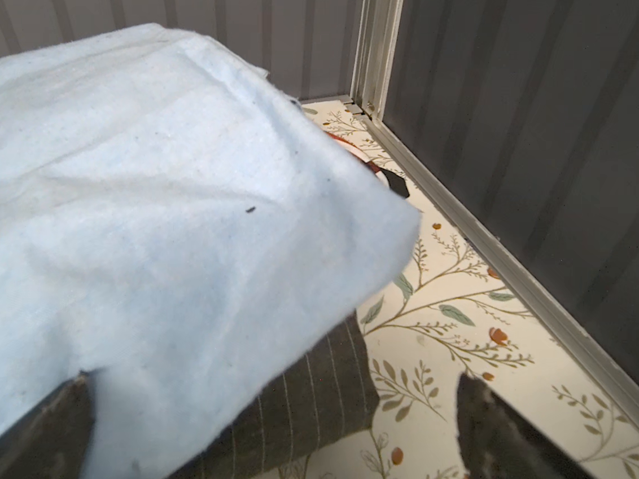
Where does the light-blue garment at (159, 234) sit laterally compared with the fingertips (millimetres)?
35 millimetres left, approximately.
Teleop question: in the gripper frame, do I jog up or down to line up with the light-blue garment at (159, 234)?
It's up.
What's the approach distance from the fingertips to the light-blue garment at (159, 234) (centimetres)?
Close to 3.1 centimetres.
